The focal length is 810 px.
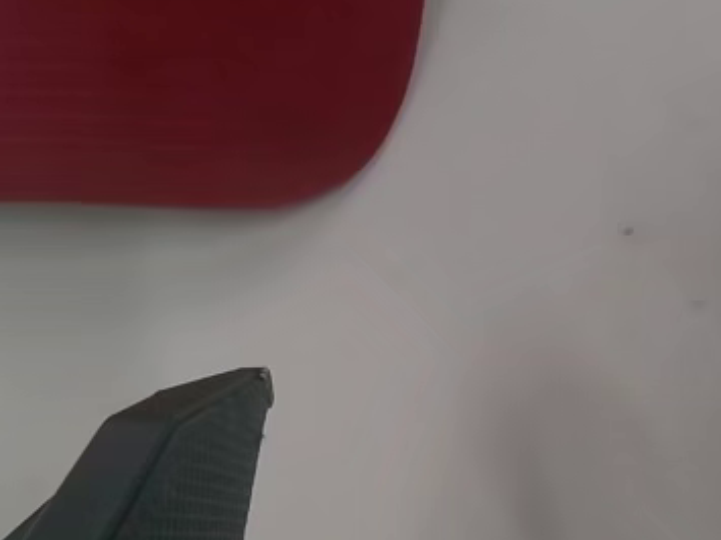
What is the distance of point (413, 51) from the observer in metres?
0.23

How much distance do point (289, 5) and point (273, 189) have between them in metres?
0.05

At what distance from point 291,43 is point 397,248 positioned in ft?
0.21

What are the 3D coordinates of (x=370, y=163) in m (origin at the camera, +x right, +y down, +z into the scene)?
(0.003, -0.027, 0.212)

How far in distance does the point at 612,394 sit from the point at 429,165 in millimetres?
78

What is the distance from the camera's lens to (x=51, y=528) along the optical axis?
0.214 ft

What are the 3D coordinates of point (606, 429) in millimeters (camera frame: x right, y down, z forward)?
(51, 33, 161)

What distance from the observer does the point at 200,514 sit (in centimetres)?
7.8

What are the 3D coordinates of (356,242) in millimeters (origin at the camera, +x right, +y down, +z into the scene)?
(-1, -6, 197)

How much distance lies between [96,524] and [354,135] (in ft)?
0.53

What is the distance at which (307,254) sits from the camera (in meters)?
0.20

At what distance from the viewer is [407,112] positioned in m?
0.22

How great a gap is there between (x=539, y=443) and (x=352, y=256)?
6.4 cm

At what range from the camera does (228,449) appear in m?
0.09

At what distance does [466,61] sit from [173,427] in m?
0.18

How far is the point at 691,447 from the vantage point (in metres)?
0.15

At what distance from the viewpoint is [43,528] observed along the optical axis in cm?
6.5

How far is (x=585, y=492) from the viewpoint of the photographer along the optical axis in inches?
6.08
